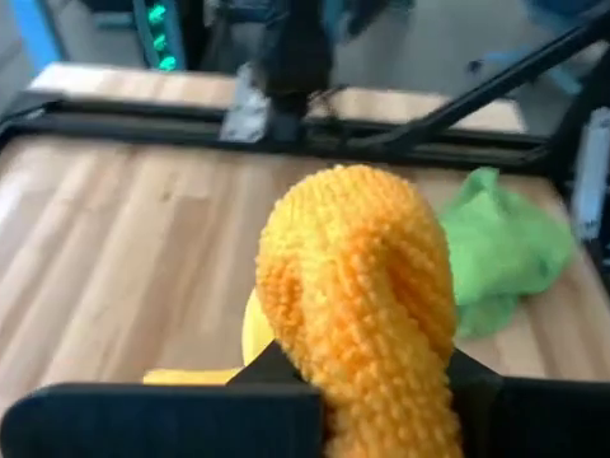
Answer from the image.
How far away does the spot at (342, 309) sit from the point where this was shot? -> 0.064 metres
How far away does the spot at (158, 164) sit from the point where this was shot? -> 0.533 metres
How far away does the spot at (510, 263) sit from the point where this was shot? -> 0.396 metres
How far away does the spot at (497, 26) sit from the point where this was shot? -> 2.788 metres
How far away does the spot at (101, 130) sit from the point where this was shot? -> 0.551 metres
How far away does the spot at (549, 309) sit from the point where this was shot? -> 0.419 metres
